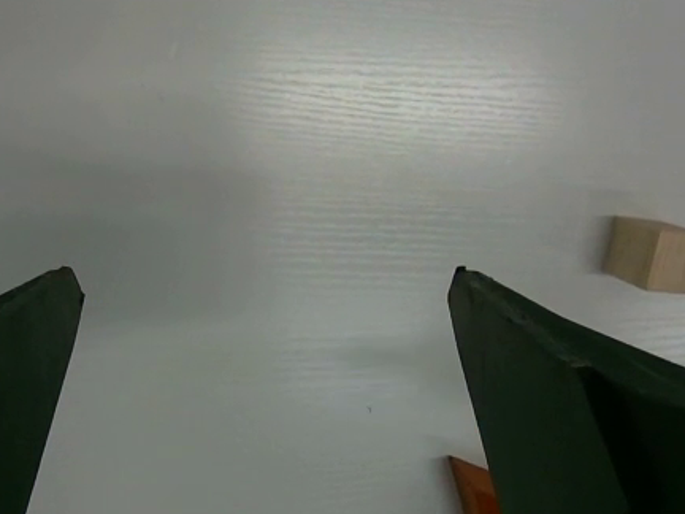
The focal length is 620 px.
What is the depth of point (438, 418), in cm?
31.1
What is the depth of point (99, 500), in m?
0.284
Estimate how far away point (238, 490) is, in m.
0.297
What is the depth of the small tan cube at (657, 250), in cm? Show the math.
Real size ≈ 3.2 cm
Edges: (649, 288), (663, 222)
Apparent size = √((663 - 649)² + (288 - 222)²) = 67 px
Distance from the camera = focal length × real size / apparent size = 620 × 3.2 / 67 = 29.6 cm
